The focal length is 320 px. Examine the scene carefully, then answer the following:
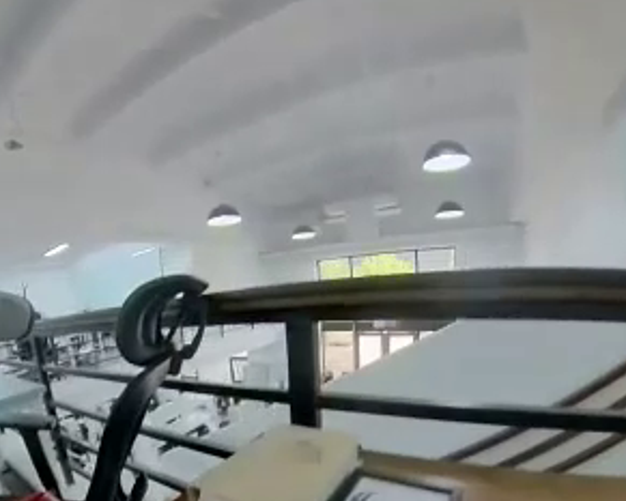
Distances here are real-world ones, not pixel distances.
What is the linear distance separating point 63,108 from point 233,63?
2.135m

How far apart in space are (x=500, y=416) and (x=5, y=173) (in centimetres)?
570.6

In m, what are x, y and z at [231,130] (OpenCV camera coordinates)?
(-1.104, -1.790, 4.778)

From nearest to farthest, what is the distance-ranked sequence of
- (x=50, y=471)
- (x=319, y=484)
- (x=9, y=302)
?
(x=9, y=302) < (x=319, y=484) < (x=50, y=471)

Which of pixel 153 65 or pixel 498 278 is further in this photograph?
pixel 153 65

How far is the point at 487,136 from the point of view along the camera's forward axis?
17.396 feet

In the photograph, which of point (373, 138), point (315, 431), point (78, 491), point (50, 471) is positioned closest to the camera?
point (315, 431)

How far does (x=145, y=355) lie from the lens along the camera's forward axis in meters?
0.435

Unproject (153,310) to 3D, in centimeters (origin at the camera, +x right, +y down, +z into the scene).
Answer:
(-24.9, 8.6, 46.9)

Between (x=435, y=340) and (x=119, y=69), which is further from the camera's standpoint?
(x=119, y=69)

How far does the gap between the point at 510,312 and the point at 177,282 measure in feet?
1.725

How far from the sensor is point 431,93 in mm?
4455

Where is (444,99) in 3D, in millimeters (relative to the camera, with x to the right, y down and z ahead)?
(1794, -2070, 4579)

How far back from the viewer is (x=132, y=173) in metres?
5.007

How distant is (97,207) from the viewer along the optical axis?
15.358ft

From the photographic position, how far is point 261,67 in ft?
12.527

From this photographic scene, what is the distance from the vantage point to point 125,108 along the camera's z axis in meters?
3.852

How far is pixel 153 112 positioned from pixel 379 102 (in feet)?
9.655

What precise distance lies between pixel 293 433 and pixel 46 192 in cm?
548.4

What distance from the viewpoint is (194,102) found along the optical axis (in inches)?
161.95

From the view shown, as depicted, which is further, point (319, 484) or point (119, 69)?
point (119, 69)

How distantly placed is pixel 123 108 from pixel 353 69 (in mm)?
2835

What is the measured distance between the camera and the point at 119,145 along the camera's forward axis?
4.438m
